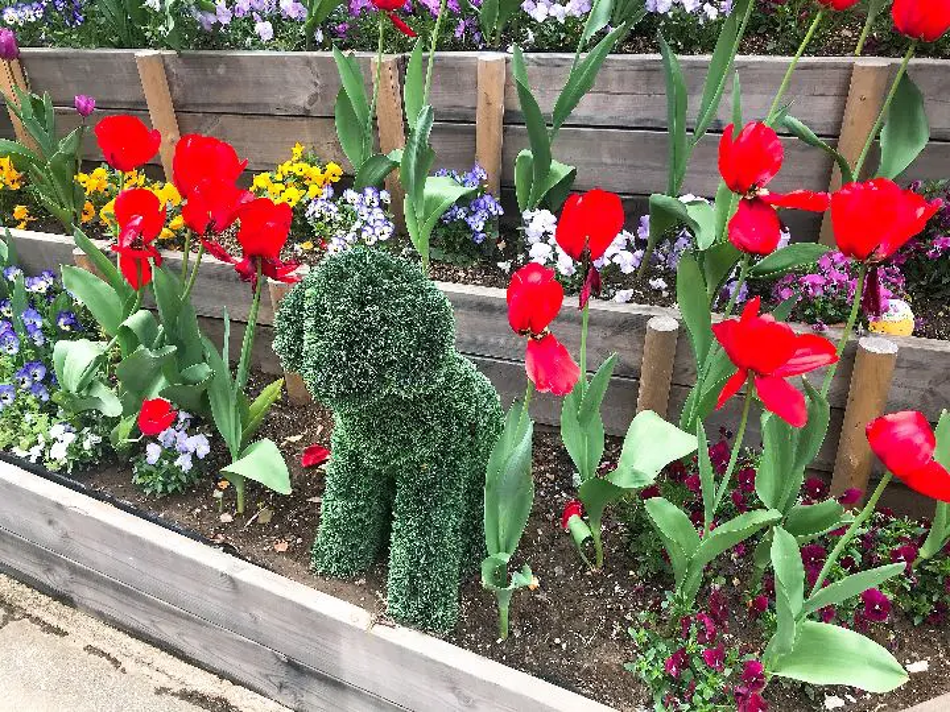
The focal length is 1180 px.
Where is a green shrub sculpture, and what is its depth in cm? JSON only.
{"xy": [393, 427], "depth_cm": 133.9}
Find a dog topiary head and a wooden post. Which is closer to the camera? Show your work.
Dog topiary head: pixel (366, 330), depth ≈ 121.9 cm
Wooden post: pixel (858, 120), depth ≈ 171.5 cm
Compare the depths: 121.9 < 171.5
Answer: dog topiary head
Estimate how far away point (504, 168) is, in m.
1.942
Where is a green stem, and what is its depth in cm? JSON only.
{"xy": [734, 454], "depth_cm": 135.6}
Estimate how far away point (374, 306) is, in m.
1.218
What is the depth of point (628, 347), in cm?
169.6
